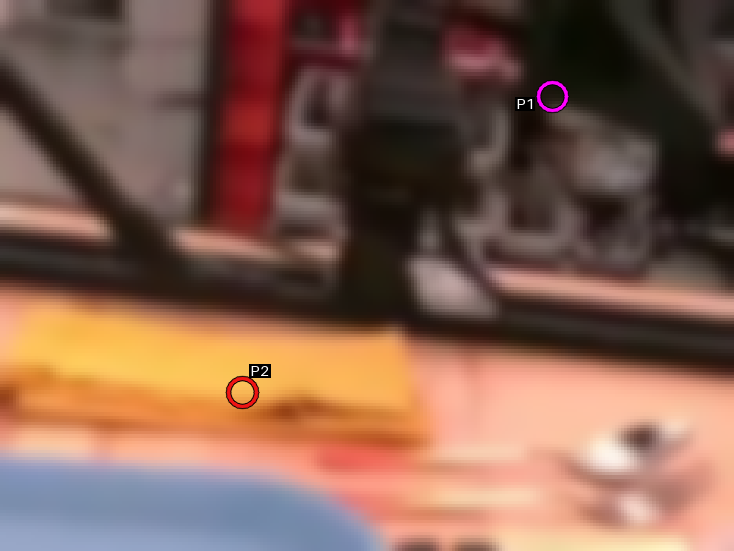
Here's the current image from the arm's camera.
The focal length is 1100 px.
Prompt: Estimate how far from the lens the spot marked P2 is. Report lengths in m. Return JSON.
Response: {"estimate_m": 0.573}

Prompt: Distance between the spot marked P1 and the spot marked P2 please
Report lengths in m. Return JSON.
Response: {"estimate_m": 0.243}

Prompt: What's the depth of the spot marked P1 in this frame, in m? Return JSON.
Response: {"estimate_m": 0.413}

